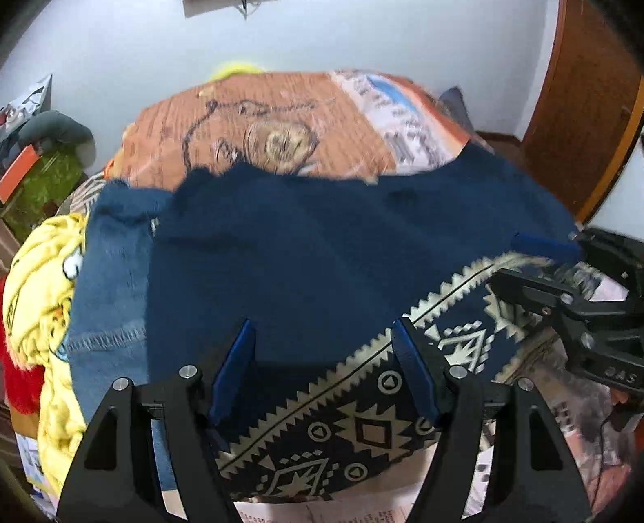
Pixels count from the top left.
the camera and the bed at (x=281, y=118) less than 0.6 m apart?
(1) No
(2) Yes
2

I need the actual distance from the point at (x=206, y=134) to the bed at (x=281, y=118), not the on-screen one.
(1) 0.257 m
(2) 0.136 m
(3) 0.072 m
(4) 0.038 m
2

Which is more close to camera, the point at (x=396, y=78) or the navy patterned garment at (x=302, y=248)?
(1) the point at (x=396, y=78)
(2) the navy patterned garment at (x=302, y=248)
2

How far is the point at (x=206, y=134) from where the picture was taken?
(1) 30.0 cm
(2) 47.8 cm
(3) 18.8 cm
1

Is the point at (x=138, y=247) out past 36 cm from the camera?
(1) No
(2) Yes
1

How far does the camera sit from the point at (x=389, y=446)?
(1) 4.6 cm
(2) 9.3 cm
2

